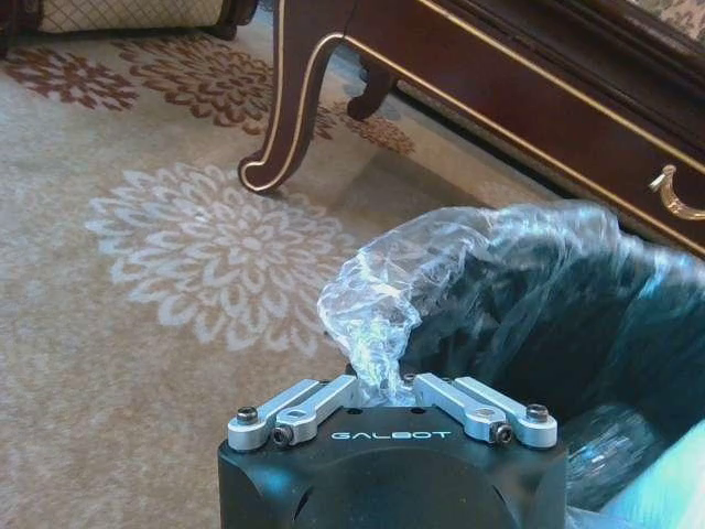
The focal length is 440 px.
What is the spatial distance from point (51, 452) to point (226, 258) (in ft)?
1.10

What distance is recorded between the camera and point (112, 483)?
0.38 meters

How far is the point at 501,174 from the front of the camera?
1.70 m

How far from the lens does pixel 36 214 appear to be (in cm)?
55.1

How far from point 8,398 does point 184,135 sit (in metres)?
0.61

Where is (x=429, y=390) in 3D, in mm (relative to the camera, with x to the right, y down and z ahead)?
(31, 49, 179)

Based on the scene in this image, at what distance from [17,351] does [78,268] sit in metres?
0.13

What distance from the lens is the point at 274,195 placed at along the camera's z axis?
838mm

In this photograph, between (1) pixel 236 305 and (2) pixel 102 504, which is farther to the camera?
(1) pixel 236 305

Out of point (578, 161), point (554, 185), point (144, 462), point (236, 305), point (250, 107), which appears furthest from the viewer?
point (554, 185)

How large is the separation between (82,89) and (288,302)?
0.59m

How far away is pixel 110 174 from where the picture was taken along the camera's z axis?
67.0 centimetres

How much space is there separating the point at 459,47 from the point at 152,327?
0.55 m

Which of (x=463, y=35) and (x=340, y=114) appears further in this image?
(x=340, y=114)

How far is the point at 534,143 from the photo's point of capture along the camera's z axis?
2.117 ft

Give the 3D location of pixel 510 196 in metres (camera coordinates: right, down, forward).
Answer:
(0.558, -0.264, 1.542)

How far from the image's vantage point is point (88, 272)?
52.2 cm

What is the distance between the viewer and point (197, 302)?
1.848ft

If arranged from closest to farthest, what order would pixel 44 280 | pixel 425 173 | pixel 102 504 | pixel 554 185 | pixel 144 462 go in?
pixel 102 504, pixel 144 462, pixel 44 280, pixel 425 173, pixel 554 185

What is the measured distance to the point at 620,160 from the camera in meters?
0.62

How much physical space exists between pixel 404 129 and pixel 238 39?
2.118ft

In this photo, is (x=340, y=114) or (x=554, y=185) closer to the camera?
(x=340, y=114)

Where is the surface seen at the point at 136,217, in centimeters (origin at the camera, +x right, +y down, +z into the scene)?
(-31.7, -7.7, 62.7)
